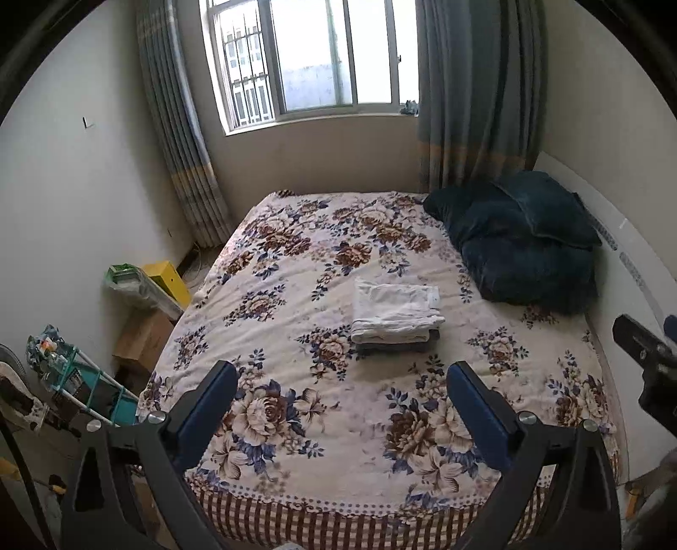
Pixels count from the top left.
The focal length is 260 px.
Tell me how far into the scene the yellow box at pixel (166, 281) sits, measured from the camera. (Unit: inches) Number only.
57

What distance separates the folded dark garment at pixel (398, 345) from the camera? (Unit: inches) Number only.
31

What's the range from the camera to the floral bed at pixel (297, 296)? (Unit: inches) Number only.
40

